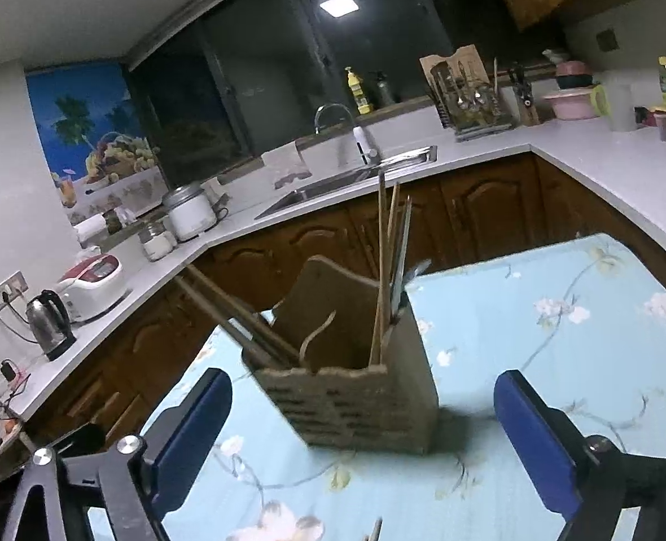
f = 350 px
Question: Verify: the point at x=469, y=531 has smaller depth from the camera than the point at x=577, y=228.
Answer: Yes

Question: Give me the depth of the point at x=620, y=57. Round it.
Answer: Approx. 0.81 meters

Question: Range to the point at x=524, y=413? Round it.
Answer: Approx. 0.08 meters

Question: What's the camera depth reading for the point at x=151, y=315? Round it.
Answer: Approx. 1.21 meters

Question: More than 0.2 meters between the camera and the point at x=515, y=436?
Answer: No

